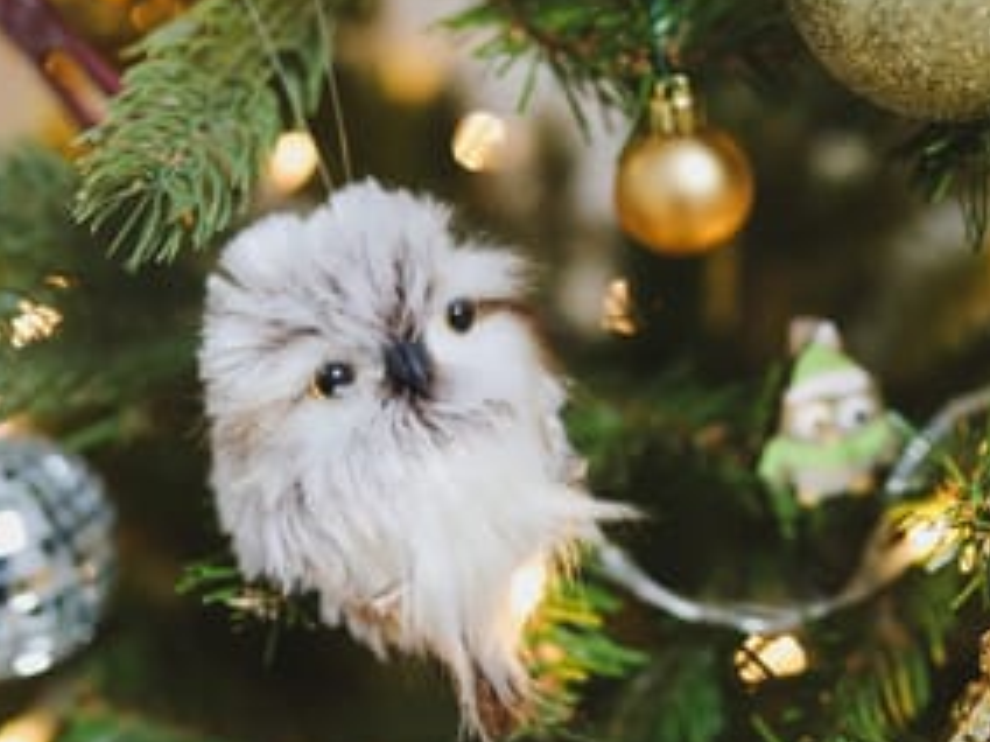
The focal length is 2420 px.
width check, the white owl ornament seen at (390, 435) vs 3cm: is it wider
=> Yes
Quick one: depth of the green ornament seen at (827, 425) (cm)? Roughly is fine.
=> 48cm
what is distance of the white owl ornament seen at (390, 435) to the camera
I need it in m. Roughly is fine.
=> 0.43m
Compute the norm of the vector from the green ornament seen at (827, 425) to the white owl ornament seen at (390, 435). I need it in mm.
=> 99mm
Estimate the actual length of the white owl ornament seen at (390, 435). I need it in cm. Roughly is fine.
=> 10cm
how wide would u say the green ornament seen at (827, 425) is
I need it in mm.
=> 25mm
